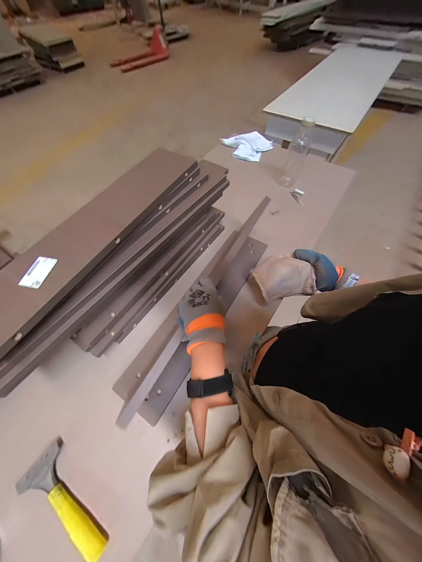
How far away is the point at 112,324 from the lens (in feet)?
1.48

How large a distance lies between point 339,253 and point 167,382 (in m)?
2.04

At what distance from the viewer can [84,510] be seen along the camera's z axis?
0.35 m

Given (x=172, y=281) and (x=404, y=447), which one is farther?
(x=172, y=281)

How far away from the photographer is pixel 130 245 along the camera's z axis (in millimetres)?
421

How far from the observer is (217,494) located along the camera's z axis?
0.16 meters

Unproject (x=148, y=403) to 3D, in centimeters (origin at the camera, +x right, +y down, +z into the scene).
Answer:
(-14.3, 28.1, 41.8)

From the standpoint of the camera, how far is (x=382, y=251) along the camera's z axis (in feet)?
5.63

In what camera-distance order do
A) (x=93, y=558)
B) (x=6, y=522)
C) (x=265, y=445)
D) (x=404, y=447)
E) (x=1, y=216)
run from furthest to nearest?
(x=1, y=216) → (x=6, y=522) → (x=93, y=558) → (x=265, y=445) → (x=404, y=447)

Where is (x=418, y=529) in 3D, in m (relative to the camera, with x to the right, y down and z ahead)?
(0.104, 0.125, 0.092)

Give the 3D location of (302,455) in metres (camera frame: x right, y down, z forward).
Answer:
(0.073, 0.141, 0.146)

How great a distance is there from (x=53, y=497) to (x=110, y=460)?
9.8 centimetres

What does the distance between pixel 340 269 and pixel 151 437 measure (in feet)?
1.90

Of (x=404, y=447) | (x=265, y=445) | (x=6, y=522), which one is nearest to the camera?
(x=404, y=447)

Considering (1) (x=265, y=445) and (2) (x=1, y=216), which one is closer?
(1) (x=265, y=445)

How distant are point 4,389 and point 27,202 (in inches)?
93.92

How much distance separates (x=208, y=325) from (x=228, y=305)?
0.25 metres

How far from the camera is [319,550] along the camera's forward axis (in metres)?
0.11

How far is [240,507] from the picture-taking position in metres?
0.16

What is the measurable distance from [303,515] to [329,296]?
0.35 meters

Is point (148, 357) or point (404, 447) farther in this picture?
point (148, 357)

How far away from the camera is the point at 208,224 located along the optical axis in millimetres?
611

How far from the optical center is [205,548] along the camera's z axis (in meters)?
0.14
